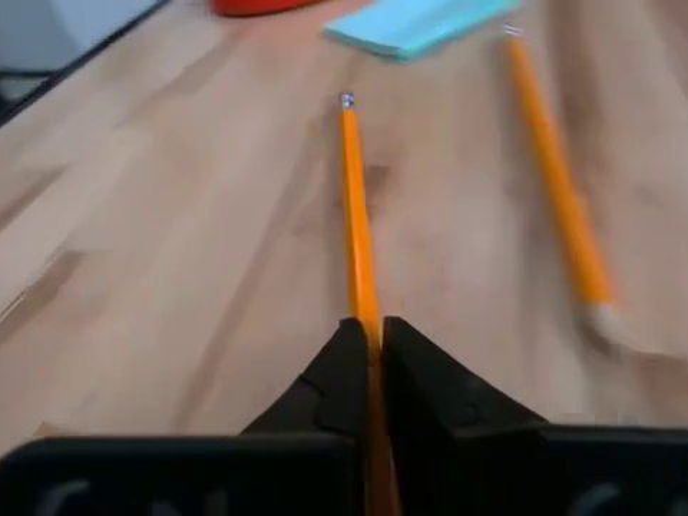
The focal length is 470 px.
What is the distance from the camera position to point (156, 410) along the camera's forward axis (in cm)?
12.6

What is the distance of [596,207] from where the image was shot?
14.8 cm

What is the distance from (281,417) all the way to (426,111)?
0.177 m

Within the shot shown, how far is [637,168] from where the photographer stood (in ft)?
0.515

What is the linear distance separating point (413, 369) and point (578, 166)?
0.397 feet

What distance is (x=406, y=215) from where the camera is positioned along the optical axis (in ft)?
0.532

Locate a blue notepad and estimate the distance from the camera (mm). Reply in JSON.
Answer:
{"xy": [427, 22], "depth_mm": 272}

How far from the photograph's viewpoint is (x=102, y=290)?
0.544 feet

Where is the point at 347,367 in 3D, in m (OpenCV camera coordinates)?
(0.001, 0.018, 0.078)

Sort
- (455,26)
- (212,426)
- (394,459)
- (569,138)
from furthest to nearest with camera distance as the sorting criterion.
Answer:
1. (455,26)
2. (569,138)
3. (212,426)
4. (394,459)

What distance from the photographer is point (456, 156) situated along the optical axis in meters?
0.180

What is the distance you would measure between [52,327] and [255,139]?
11.8 cm

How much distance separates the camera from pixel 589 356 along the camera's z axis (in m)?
0.114

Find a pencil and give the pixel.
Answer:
[354,217]

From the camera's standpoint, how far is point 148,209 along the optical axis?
0.195m

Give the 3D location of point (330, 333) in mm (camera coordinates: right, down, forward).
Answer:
(-4, 21, 133)

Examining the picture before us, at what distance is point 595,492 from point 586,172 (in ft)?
0.482

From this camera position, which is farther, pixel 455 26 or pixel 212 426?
pixel 455 26

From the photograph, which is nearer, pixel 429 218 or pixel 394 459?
pixel 394 459
